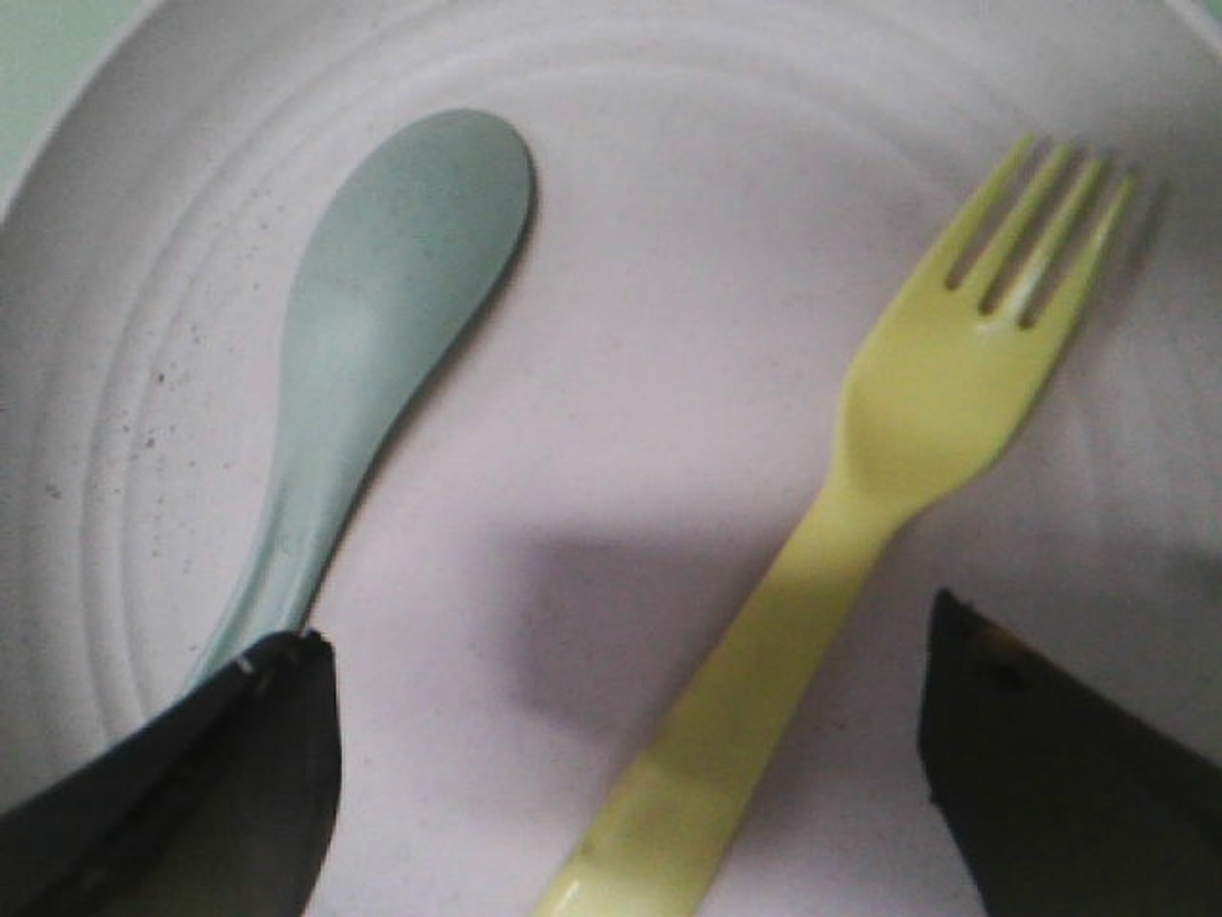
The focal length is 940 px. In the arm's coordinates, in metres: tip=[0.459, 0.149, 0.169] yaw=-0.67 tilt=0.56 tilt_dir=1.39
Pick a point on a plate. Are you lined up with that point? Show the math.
Plate: at (753, 163)
Going straight down, the gripper lands at: (693, 660)
Error right in the image ≈ 0.013 m
Error up in the image ≈ 0.084 m
Image right, in the arm's axes = (cos(yaw), sin(yaw)) = (cos(-0.67), sin(-0.67)) = (0.784, -0.621)
Image up, in the arm's axes = (-sin(yaw), cos(yaw)) = (0.621, 0.784)
Move = error right × image right + error up × image up = 0.013 × (0.784, -0.621) + 0.084 × (0.621, 0.784) = (0.062, 0.058) m
Goal = tip + move = (0.459, 0.149) + (0.062, 0.058) = (0.521, 0.207) m
Distance to move = √(0.062² + 0.058²) = 0.085 m
Lined up (within 0.02 m)? 0.085 ≥ 0.02, so no
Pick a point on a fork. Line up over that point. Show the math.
Fork: at (944, 381)
Going straight down, the gripper lands at: (693, 660)
Error right in the image ≈ 0.041 m
Error up in the image ≈ 0.043 m
Image right, in the arm's axes = (cos(yaw), sin(yaw)) = (cos(-0.67), sin(-0.67)) = (0.784, -0.621)
Image up, in the arm's axes = (-sin(yaw), cos(yaw)) = (0.621, 0.784)
Move = error right × image right + error up × image up = 0.041 × (0.784, -0.621) + 0.043 × (0.621, 0.784) = (0.059, 0.008) m
Goal = tip + move = (0.459, 0.149) + (0.059, 0.008) = (0.518, 0.157) m
Distance to move = √(0.059² + 0.008²) = 0.060 m
Lined up to begin with (within 0.02 m)? 0.060 ≥ 0.02, so no
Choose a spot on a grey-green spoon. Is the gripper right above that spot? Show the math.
Grey-green spoon: at (413, 243)
Going straight down, the gripper lands at: (693, 660)
Error right in the image ≈ -0.044 m
Error up in the image ≈ 0.072 m
Image right, in the arm's axes = (cos(yaw), sin(yaw)) = (cos(-0.67), sin(-0.67)) = (0.784, -0.621)
Image up, in the arm's axes = (-sin(yaw), cos(yaw)) = (0.621, 0.784)
Move = error right × image right + error up × image up = -0.044 × (0.784, -0.621) + 0.072 × (0.621, 0.784) = (0.010, 0.084) m
Goal = tip + move = (0.459, 0.149) + (0.010, 0.084) = (0.469, 0.233) m
Distance to move = √(0.010² + 0.084²) = 0.085 m
Lined up (within 0.02 m)? 0.085 ≥ 0.02, so no
